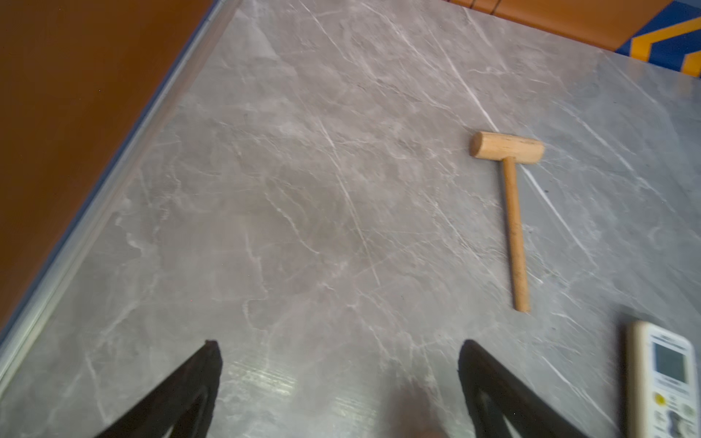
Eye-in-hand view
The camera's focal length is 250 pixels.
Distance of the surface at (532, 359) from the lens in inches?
9.1 in
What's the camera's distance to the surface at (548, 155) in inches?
11.8 in
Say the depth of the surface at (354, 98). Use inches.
12.0 in
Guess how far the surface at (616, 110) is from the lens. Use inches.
13.0 in
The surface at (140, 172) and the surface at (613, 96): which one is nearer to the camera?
The surface at (140, 172)
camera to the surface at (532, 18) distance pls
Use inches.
15.2 in
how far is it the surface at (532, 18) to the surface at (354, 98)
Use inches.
13.2 in
